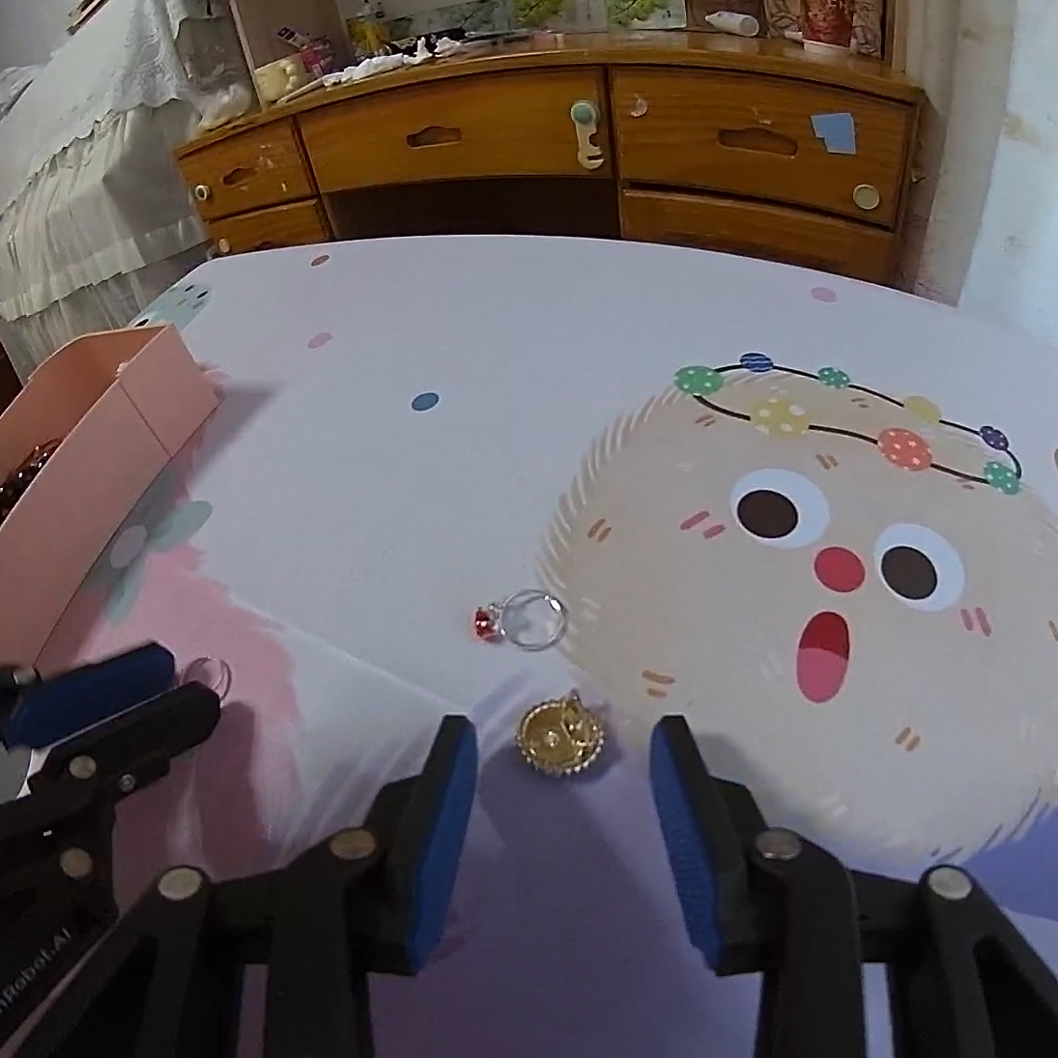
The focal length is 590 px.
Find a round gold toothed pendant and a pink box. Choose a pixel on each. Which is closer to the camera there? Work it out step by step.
Round gold toothed pendant: at (557, 733), depth ≈ 13.3 cm
Pink box: at (123, 398), depth ≈ 18.4 cm
Depths: 13.3 < 18.4
Closer: round gold toothed pendant
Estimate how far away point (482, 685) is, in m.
0.14
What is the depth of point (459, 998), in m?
0.10
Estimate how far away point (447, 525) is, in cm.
17.5
